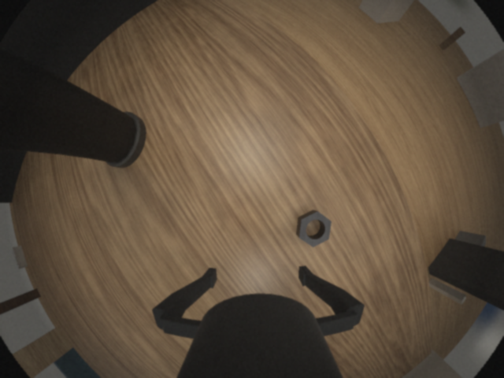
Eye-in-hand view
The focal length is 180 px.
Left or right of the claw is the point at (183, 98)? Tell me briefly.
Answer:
I'd say left.
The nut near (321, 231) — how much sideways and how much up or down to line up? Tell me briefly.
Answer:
Shift it 8.0 centimeters to the right and 3.0 centimeters up.
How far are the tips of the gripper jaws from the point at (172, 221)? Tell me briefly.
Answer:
14.0 centimeters in a straight line.
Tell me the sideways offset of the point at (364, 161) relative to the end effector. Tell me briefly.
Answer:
My estimate is 15.2 centimeters to the right.
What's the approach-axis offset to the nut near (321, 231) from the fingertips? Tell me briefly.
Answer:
That'd be 4.8 centimeters.
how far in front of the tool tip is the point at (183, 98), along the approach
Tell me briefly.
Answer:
6.5 centimeters in the pointing direction.
